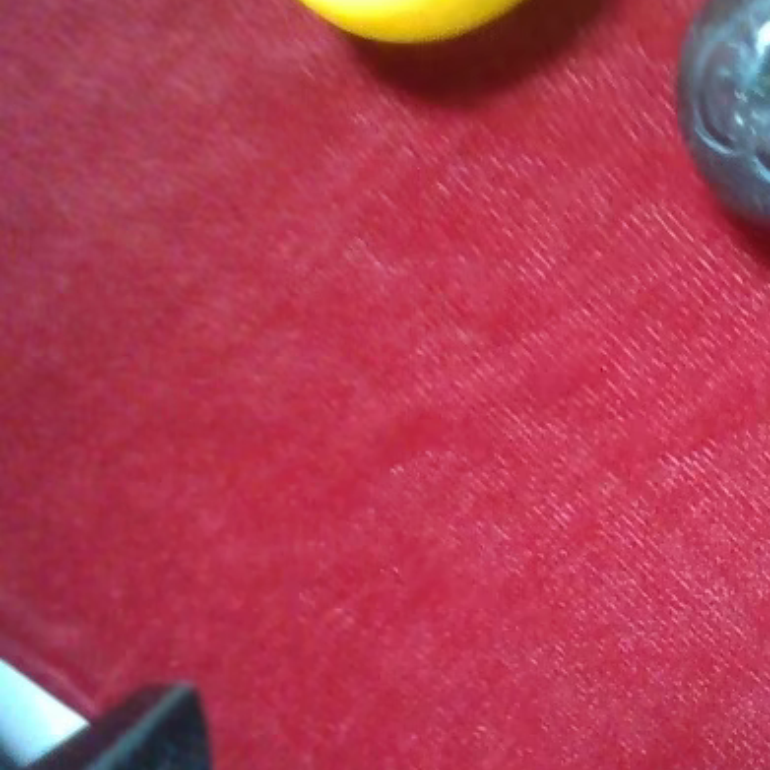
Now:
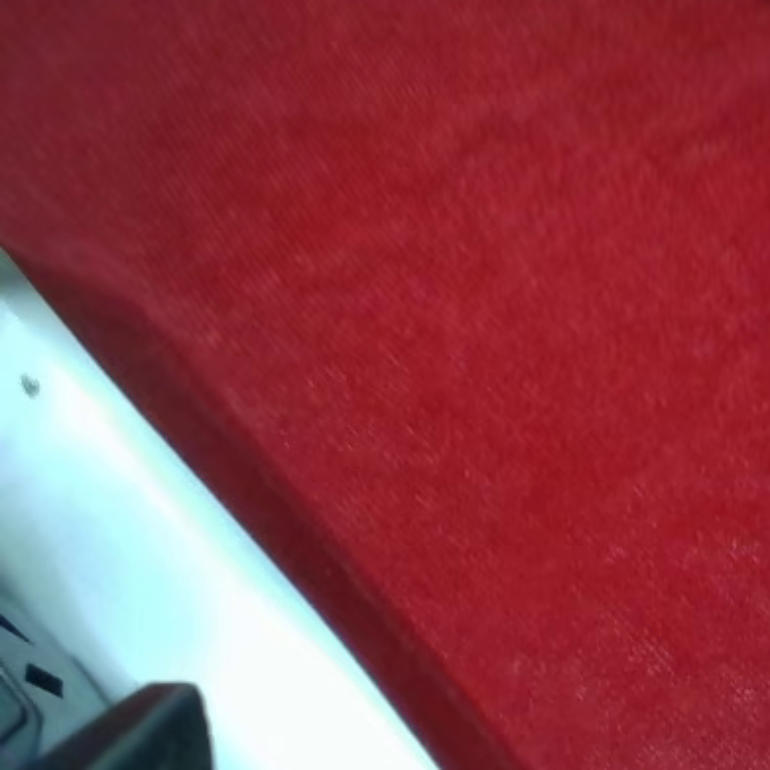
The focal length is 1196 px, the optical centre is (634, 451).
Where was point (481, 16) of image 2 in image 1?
[393, 289]
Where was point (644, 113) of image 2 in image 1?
[610, 416]
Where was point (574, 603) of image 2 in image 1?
out of view
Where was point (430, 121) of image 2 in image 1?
[339, 419]
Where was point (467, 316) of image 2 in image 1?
[404, 650]
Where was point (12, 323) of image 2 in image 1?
out of view
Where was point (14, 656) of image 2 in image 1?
out of view
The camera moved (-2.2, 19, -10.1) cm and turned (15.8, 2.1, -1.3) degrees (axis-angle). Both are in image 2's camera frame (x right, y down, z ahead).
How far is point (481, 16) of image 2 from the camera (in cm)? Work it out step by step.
Match in image 1: (393, 289)
Lens distortion: small
Without the rotation = (393, 289) rotated by (-15.8, -2.1, 1.3) degrees = (347, 615)
Shift in y = 615 - 16 = 599 px
Pixels from centre = 615 - 451 = 164 px
Depth = (focal length · move down - pixels from centre · move ahead) / shift = (1196 · 19 - 164 · (-10.1)) / 599 = (22724 - (-1656.4)) / 599 = 24380.4 / 599 = 40.7 cm
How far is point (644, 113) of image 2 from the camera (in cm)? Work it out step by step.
Match in image 1: (610, 416)
Lens distortion: small
Without the rotation = (610, 416) rotated by (-15.8, -2.1, 1.3) degrees = (561, 751)
Shift in y = 751 - 113 = 638 px
Pixels from centre = 751 - 451 = 300 px
Depth = (focal length · move down - pixels from centre · move ahead) / shift = (1196 · 19 - 300 · (-10.1)) / 638 = (22724 - (-3030)) / 638 = 25754 / 638 = 40.4 cm
